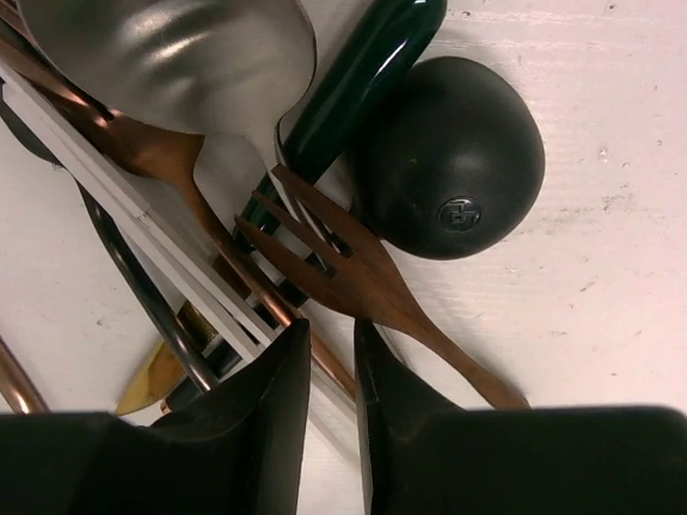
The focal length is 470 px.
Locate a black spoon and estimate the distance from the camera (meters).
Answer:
(454, 155), 0.100 meters

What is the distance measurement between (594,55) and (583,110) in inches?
0.53

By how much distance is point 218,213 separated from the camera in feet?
0.441

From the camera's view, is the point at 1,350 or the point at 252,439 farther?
the point at 1,350

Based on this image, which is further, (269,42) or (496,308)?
(496,308)

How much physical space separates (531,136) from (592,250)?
6.2cm

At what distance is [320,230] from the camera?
126 millimetres

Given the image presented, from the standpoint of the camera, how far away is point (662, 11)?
103 mm

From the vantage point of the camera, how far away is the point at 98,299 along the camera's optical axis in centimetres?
15.7

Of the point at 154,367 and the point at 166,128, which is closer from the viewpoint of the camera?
the point at 166,128

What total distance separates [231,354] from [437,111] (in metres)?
0.102

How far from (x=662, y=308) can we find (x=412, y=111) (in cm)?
12.8

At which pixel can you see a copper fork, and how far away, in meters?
[347,263], 0.128 meters

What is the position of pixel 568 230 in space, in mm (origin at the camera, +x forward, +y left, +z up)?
(142, -68, 8)

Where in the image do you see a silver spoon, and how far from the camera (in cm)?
(167, 48), 9.0 cm

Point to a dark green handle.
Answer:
[365, 66]

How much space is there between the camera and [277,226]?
0.130 m

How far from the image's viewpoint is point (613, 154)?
12.5cm

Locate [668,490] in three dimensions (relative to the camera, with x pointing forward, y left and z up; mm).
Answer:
(29, -21, -15)

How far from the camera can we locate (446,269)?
0.152 metres

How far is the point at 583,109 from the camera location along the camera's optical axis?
4.61 inches
